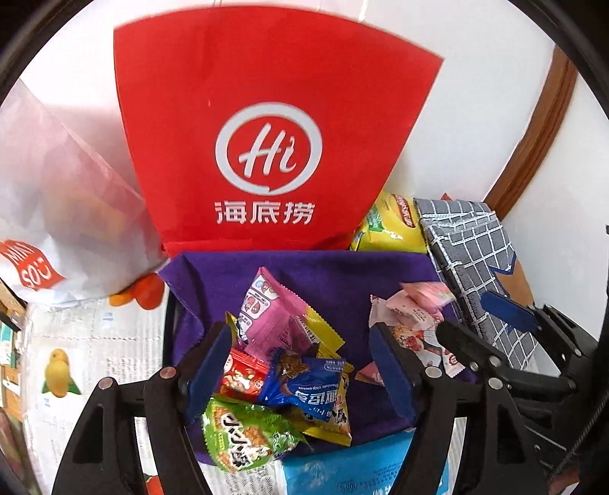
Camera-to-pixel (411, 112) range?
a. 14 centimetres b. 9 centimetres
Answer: a
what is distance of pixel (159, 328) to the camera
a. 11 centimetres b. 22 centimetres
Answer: b
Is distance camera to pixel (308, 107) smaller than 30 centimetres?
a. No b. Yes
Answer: b
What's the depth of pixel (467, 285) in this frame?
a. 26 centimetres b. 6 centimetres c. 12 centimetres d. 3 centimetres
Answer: a
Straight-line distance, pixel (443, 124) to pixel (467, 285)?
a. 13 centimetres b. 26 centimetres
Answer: b
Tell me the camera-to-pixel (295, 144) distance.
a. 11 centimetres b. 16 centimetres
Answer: b
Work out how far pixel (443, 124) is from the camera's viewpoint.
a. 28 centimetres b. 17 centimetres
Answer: a
